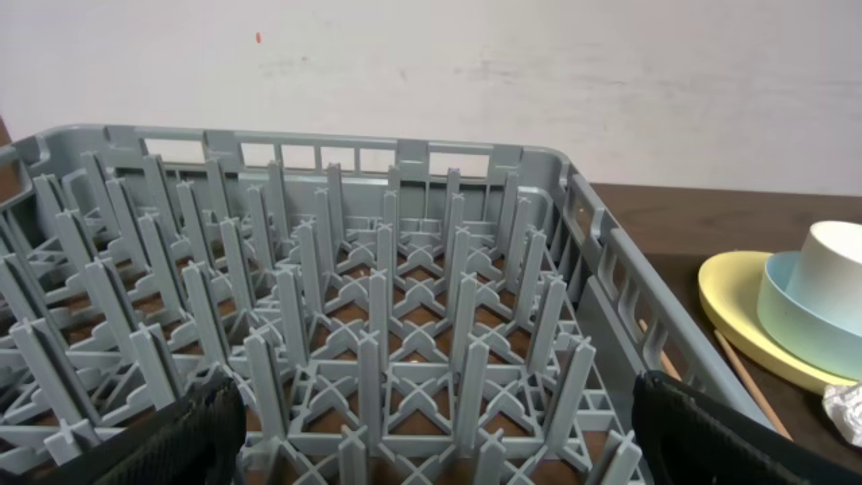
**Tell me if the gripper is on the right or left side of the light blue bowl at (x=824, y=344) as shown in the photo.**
Left

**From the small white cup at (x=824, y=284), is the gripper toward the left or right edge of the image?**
Left

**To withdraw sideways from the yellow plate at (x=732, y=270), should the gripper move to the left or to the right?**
Left

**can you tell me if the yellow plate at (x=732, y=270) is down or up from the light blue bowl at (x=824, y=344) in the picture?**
Up

